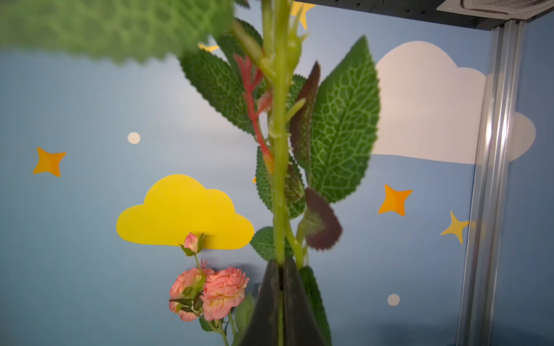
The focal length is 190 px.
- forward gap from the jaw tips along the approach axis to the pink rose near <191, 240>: 17.4 centimetres
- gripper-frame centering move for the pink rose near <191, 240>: 14.9 centimetres left and 16.4 centimetres down
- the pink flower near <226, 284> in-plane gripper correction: 8.2 centimetres left and 19.2 centimetres down
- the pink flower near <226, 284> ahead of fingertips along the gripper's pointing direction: 12.3 centimetres
